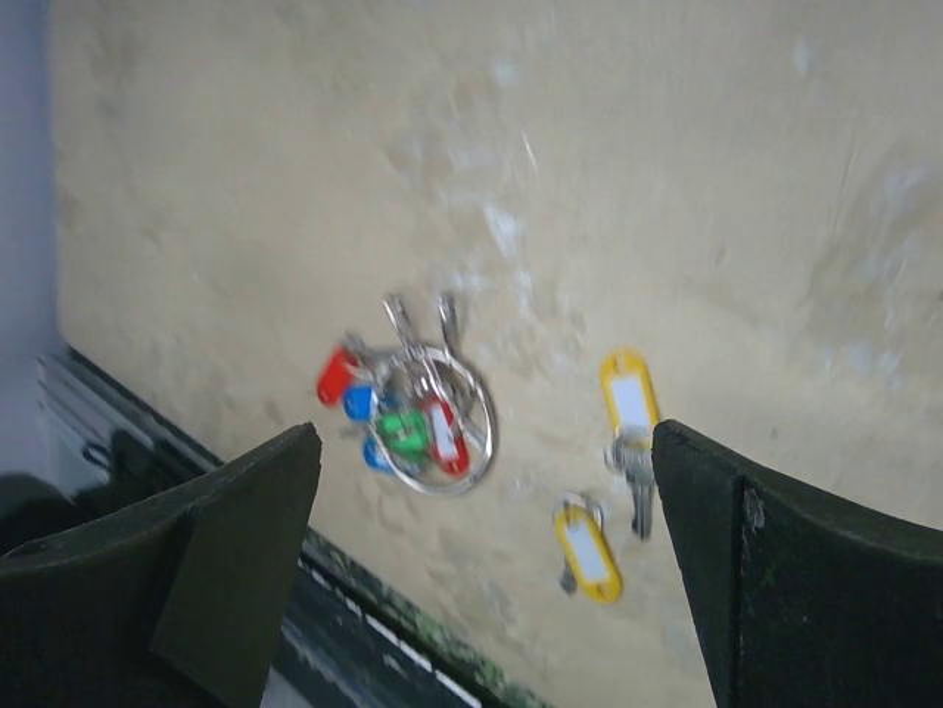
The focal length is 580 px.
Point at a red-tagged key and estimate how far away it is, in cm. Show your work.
Pixel: (450, 450)
Endpoints: (437, 398), (456, 476)
Apparent size = √((456 − 437)² + (476 − 398)²) = 80 px
True size ≈ 4.6 cm
Distance = focal length × true size / apparent size = 580 × 4.6 / 80 = 33.4 cm
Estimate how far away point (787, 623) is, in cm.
8.3
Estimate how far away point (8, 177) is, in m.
0.597
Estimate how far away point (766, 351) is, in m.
0.229
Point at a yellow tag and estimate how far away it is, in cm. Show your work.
Pixel: (624, 372)
Endpoints: (617, 350), (637, 427)
Apparent size = √((637 − 617)² + (427 − 350)²) = 80 px
True size ≈ 3.6 cm
Distance = focal length × true size / apparent size = 580 × 3.6 / 80 = 26.1 cm
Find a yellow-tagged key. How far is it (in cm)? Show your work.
Pixel: (587, 553)
Endpoints: (566, 504), (609, 604)
Apparent size = √((609 − 566)² + (604 − 504)²) = 109 px
True size ≈ 5.3 cm
Distance = focal length × true size / apparent size = 580 × 5.3 / 109 = 28.2 cm
